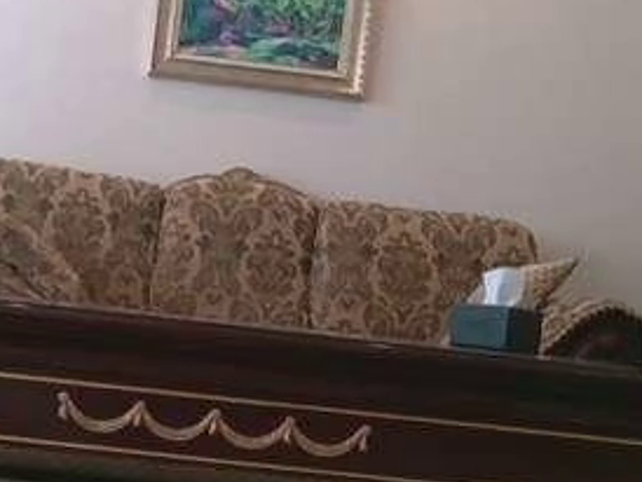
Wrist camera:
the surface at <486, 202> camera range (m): 3.55
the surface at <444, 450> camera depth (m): 1.35
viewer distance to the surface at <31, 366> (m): 1.27
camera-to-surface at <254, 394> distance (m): 1.32
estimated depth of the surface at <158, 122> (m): 3.41
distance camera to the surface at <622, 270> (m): 3.59
